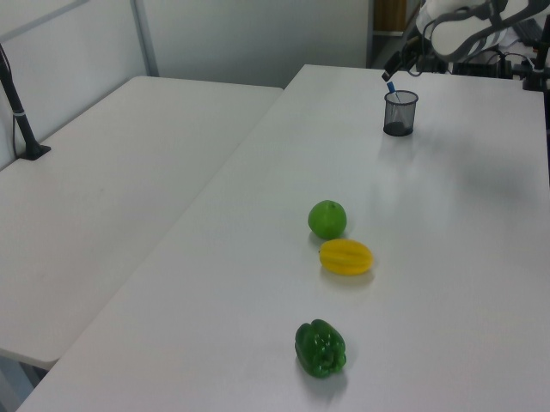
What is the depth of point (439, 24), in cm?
108.2
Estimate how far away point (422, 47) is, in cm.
125.5
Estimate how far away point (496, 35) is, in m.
1.11
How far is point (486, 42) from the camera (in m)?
1.10
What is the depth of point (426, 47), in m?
1.25
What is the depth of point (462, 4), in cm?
112.4
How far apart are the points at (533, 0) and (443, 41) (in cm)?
18.5
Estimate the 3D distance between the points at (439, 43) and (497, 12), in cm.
12.9
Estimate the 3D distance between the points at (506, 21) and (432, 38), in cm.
15.6
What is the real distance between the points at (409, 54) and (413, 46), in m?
0.03
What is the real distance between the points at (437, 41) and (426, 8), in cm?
15.4
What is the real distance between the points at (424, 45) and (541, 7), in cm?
33.5
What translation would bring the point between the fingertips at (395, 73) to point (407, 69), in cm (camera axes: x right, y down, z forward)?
3.6, -1.5, 1.5
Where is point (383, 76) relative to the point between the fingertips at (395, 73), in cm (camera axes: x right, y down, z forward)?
-3.9, 1.8, -3.5
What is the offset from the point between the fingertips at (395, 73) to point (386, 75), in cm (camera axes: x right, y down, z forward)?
-3.4, 1.8, -4.4
